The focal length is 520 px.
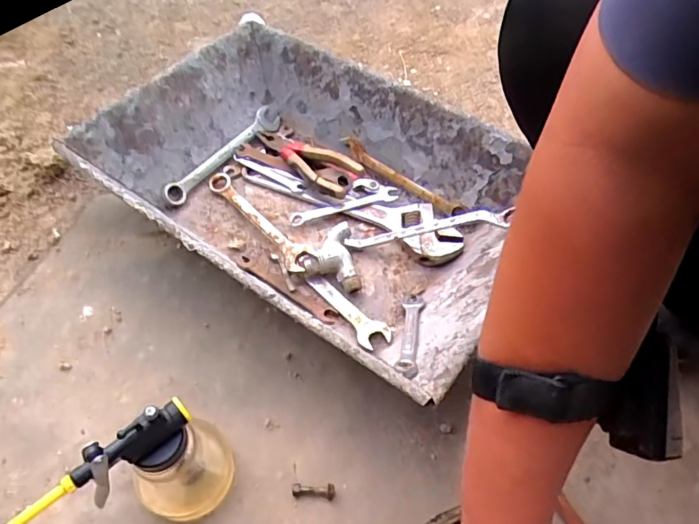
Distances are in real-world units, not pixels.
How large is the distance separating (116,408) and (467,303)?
0.35 m

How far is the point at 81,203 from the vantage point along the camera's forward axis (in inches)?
25.28

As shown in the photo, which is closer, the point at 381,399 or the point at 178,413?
the point at 178,413

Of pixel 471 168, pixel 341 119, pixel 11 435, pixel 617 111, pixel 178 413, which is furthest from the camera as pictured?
pixel 341 119

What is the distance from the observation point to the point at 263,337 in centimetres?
53.6

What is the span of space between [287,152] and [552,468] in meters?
0.49

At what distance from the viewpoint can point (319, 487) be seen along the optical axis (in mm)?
464

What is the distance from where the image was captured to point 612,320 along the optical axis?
0.812ft

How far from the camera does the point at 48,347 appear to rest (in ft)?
1.73

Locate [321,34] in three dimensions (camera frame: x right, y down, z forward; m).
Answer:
(-0.047, -0.391, 0.886)

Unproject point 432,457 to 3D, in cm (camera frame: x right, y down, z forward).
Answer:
(7.6, 18.1, 48.1)

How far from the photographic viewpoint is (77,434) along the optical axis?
47.7 centimetres

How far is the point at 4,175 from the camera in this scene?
663 mm

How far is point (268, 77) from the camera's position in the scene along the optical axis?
2.295 ft

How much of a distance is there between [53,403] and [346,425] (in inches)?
11.07

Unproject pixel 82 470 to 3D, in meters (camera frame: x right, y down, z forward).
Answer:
(-0.169, 0.132, 0.328)

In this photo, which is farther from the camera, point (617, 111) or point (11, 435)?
point (11, 435)

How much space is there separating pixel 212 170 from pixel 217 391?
0.999 feet

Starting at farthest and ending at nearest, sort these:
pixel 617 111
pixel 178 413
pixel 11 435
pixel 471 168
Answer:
pixel 471 168
pixel 11 435
pixel 178 413
pixel 617 111

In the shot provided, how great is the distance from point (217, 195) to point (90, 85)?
31.7 cm

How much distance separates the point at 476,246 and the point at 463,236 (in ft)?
0.09

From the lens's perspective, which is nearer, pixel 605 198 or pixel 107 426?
pixel 605 198

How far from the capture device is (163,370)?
1.702 ft
